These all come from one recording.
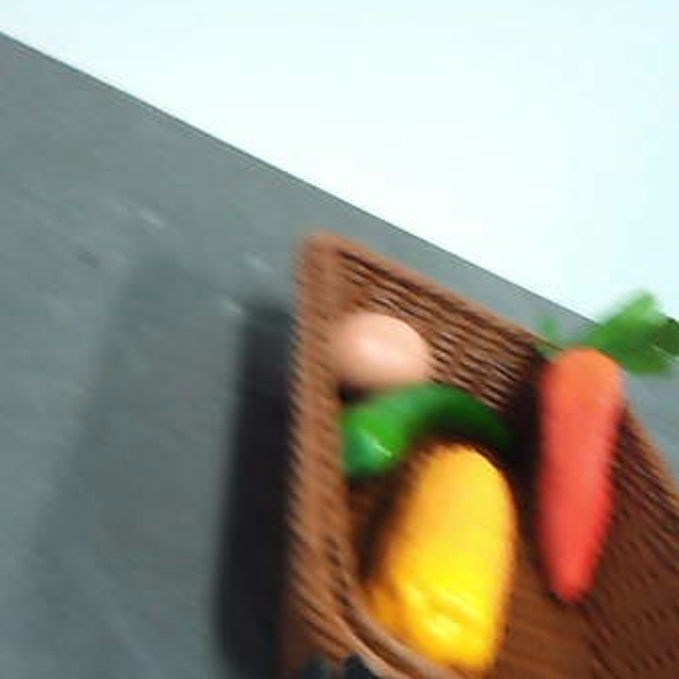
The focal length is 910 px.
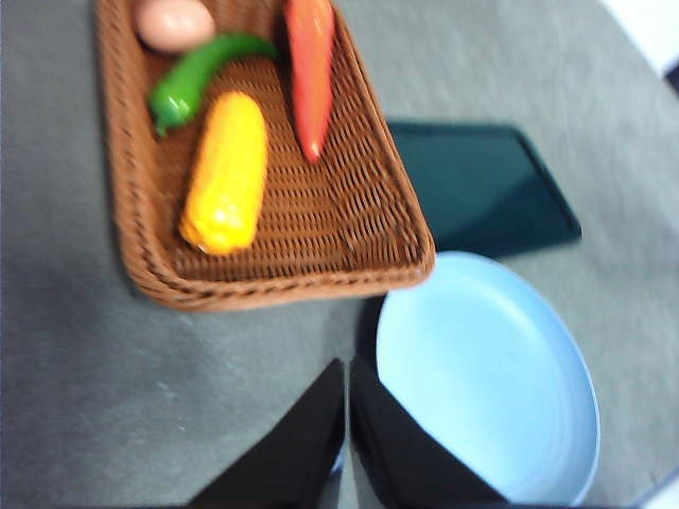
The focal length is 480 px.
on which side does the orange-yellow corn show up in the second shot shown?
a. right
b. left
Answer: b.
